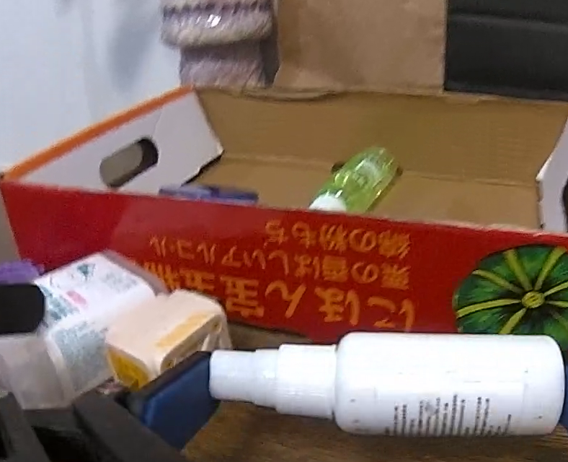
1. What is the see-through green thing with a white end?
A green plastic bottle
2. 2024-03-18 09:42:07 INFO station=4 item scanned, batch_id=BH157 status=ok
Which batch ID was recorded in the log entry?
The batch ID recorded was BH157.
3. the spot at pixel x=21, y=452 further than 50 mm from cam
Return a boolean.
true
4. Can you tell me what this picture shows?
Several bottles and small containers lie in front of and inside an open cardboard box with Japanese writing on its side.
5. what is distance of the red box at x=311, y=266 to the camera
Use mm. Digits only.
223
